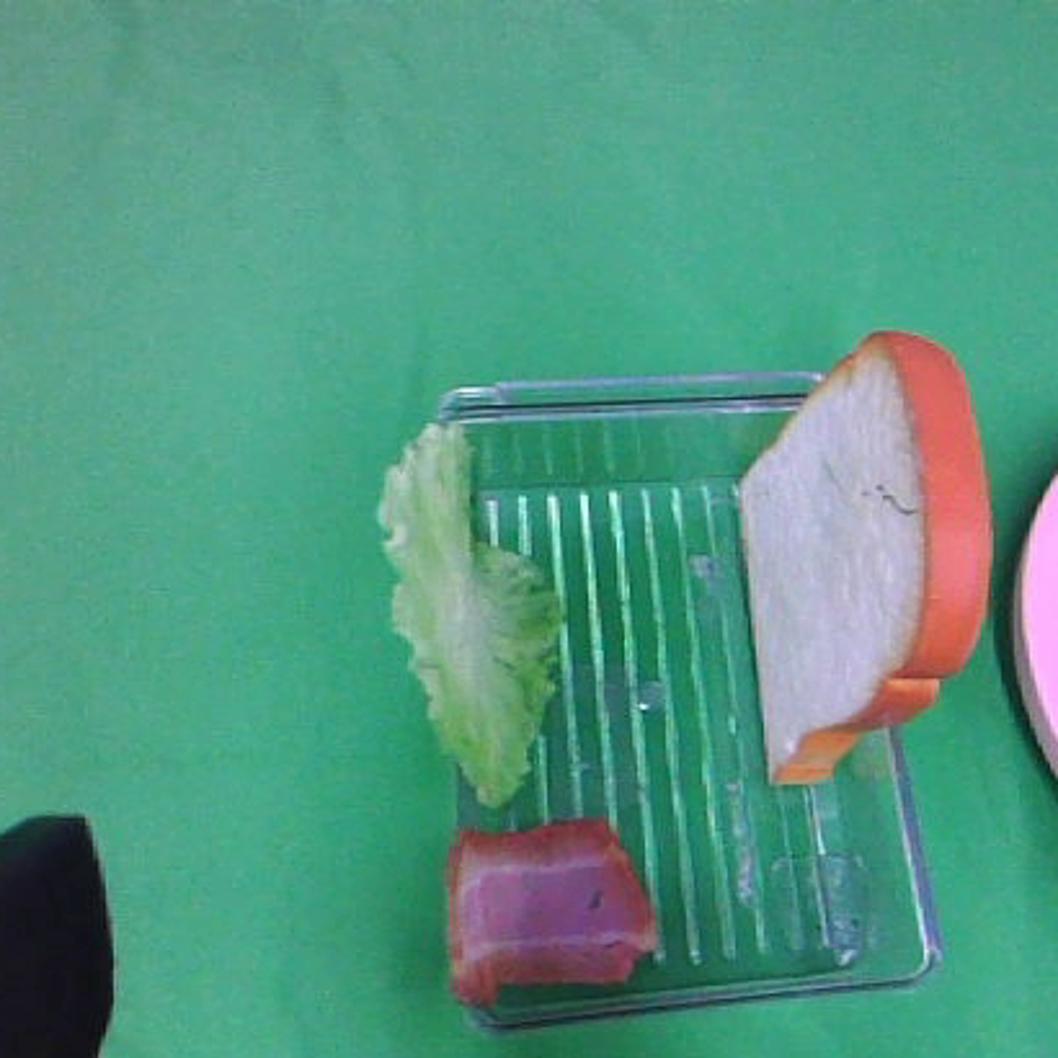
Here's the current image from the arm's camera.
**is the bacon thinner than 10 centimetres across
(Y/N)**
Y

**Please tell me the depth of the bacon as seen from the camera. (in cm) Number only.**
39.4

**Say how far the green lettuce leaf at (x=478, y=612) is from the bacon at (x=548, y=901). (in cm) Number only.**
9.3

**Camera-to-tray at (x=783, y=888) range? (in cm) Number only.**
40.7

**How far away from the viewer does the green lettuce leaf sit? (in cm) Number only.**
40.6

